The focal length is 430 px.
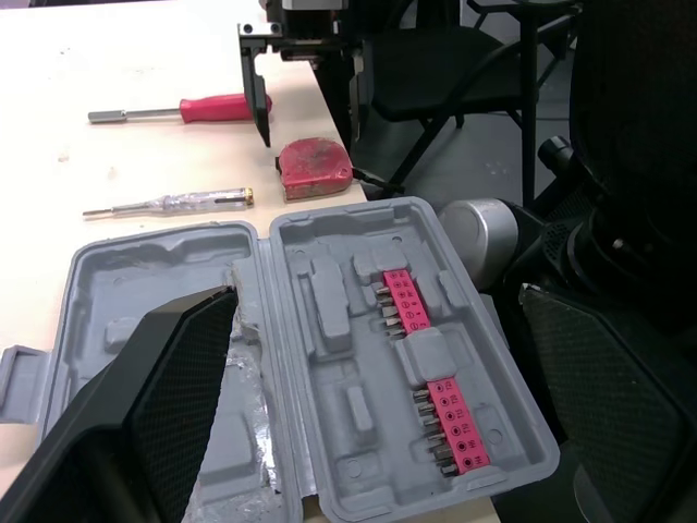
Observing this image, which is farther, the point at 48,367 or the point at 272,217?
the point at 272,217

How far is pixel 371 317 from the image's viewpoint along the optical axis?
266 mm

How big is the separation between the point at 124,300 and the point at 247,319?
0.282ft

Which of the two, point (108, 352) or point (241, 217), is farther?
point (241, 217)

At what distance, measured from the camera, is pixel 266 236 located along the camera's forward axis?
1.079 feet

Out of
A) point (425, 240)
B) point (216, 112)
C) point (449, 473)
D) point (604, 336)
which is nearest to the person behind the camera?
point (604, 336)

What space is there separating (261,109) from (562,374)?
1.019ft

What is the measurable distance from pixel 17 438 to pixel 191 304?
226 mm

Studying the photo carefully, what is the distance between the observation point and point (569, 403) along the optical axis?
0.083 metres

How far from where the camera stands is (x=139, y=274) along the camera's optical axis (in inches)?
11.45

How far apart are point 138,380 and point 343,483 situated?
170 millimetres

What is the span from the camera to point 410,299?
0.267 metres

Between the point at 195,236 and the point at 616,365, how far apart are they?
0.272 meters

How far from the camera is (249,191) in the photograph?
0.343m

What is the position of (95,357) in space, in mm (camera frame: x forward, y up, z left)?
(245, -55, 145)

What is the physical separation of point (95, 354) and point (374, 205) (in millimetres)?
200

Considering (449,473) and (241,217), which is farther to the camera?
(241,217)

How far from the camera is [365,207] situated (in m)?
0.304

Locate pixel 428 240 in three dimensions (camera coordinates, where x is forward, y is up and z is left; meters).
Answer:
(0.307, 0.017, -0.059)

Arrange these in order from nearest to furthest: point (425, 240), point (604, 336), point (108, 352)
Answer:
point (604, 336) < point (108, 352) < point (425, 240)

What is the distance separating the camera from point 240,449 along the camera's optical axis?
0.713 ft

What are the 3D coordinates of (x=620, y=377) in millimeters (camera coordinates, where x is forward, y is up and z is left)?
(68, -18, -44)

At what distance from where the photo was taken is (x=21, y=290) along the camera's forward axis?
30.1 centimetres
